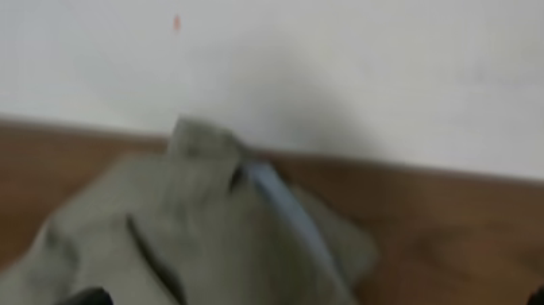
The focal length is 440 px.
The z-distance from the camera to the khaki shorts located at <178, 275> is 37.7cm.
The camera sees the surface at <47, 89> at a depth of 52.4cm.
In terms of distance to the camera, between the surface at <236, 282> and the surface at <477, 212> the larger belongs to the surface at <477, 212>.
The scene depth at the surface at <347, 33> is 38.2cm.
The actual distance between the khaki shorts located at <178, 275> and the surface at <347, 33> is close to 25.3cm.
From the look of it, the surface at <122, 257> is 35.3cm from the camera.
From the lens, the surface at <161, 154> is about 38.6cm away.
